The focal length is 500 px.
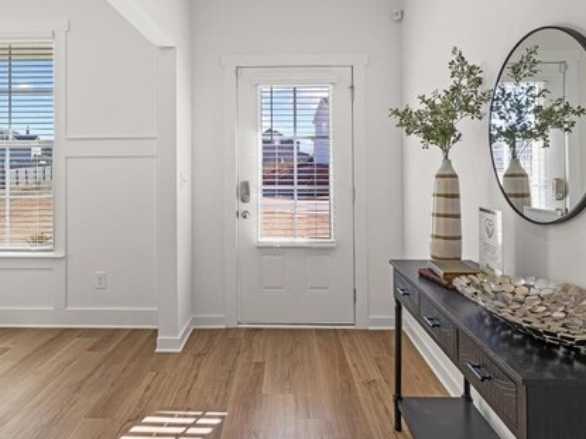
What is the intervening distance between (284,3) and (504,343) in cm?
350

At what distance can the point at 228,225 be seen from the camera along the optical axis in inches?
161

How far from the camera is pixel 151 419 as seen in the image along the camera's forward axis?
2.56 m

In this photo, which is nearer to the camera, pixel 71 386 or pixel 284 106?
pixel 71 386

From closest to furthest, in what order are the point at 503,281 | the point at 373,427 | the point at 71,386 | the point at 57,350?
the point at 503,281 < the point at 373,427 < the point at 71,386 < the point at 57,350

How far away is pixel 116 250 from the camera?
421cm

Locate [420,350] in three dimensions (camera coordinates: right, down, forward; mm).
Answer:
(889, 916, 3442)

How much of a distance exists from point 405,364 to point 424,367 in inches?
5.0

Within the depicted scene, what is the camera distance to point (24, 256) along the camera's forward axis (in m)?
4.27

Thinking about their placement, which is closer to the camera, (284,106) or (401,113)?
(401,113)

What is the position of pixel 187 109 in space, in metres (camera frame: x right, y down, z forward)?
(-0.80, -0.84, 3.92)

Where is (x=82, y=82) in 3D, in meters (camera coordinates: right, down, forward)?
(-1.69, -1.10, 4.19)

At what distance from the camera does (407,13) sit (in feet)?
12.5

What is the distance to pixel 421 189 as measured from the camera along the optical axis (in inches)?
135

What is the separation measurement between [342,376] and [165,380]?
1063 millimetres

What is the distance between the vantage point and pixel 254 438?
2325 millimetres

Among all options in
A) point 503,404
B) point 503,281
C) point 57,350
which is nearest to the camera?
point 503,404

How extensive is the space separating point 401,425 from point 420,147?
1.87 meters

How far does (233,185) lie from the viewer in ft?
13.3

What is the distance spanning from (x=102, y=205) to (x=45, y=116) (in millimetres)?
876

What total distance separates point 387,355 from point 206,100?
94.7 inches

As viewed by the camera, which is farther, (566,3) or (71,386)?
(71,386)

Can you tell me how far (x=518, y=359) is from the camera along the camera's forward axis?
3.75 feet
